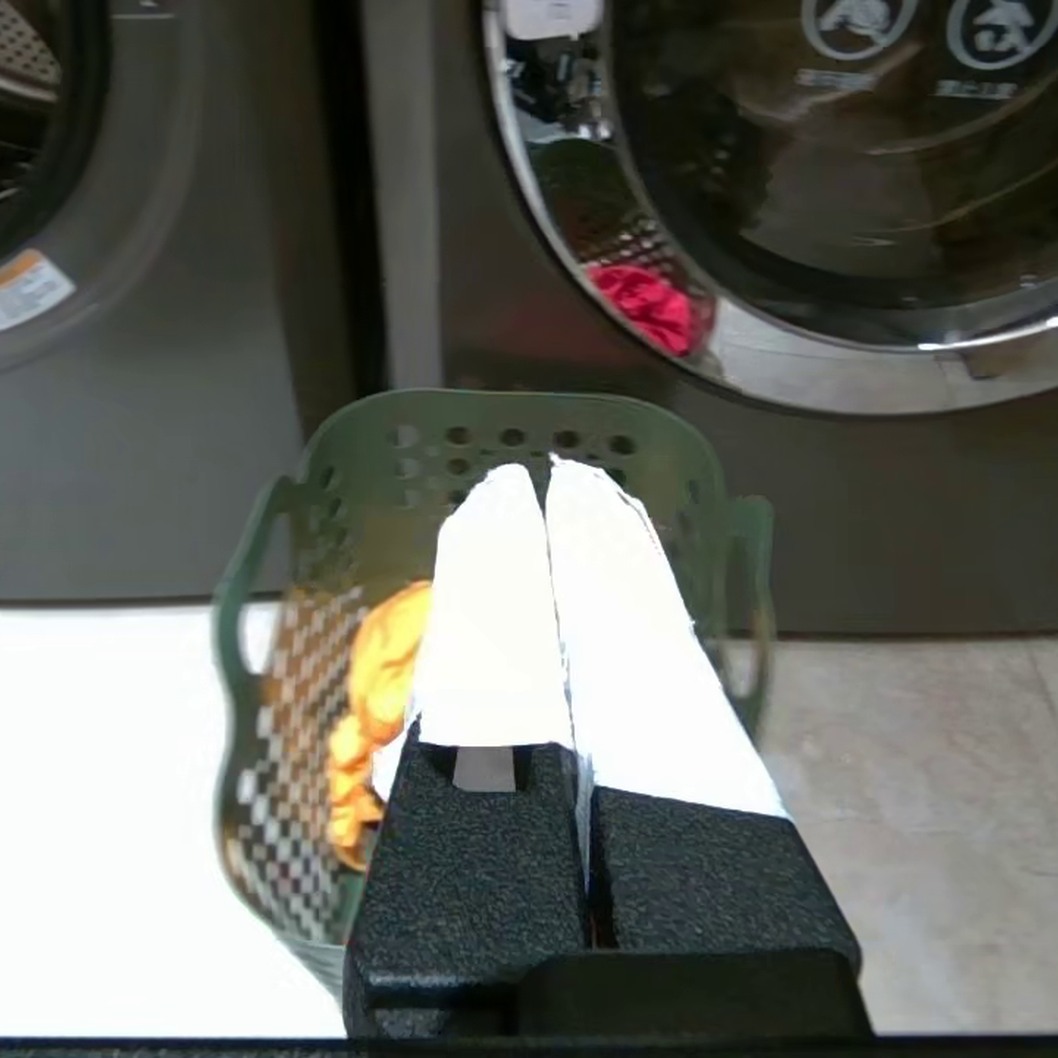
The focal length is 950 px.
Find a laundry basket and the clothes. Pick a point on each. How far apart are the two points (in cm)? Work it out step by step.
Laundry basket: at (359, 485), depth: about 68.5 cm
Clothes: at (379, 660), depth: about 72.0 cm
Difference across the image: about 13.2 cm
Depth difference = 72.0 - 68.5 = 3.5 cm
Distance = sqrt(difference across the image^2 + depth difference^2) = sqrt(13.2^2 + 3.5^2) = 13.7 cm
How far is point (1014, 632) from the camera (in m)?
0.88
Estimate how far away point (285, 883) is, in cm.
57.5
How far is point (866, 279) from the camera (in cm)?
60.0
